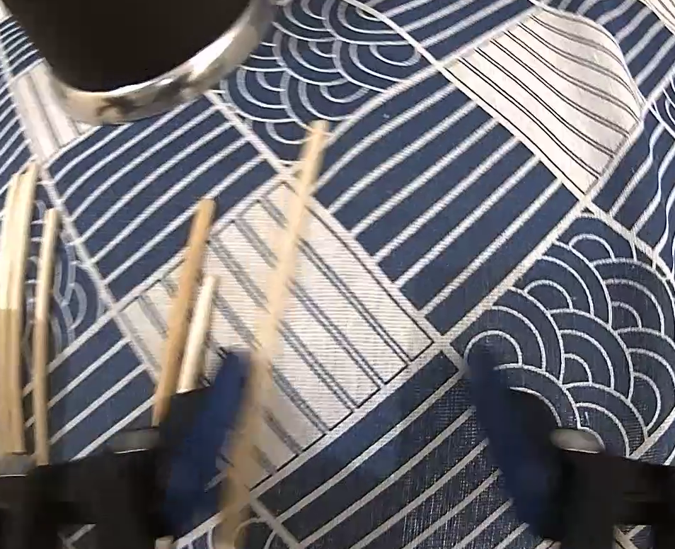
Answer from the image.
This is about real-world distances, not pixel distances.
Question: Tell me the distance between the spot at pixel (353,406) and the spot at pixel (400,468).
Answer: That's roughly 0.023 m.

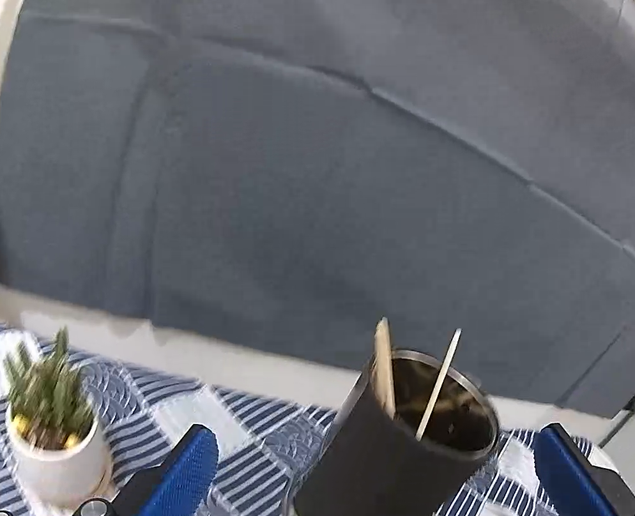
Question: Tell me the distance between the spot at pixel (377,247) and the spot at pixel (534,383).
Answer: That's roughly 0.381 m.

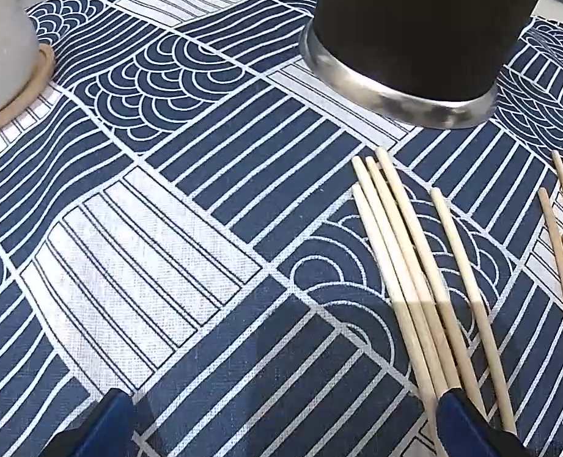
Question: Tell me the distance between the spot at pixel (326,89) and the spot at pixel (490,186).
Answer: That's roughly 0.091 m.

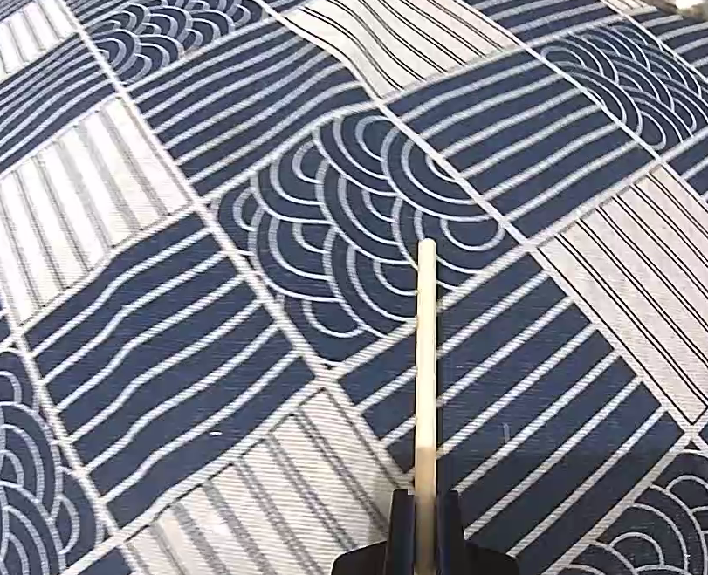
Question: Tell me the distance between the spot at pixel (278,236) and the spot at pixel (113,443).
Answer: That's roughly 0.077 m.

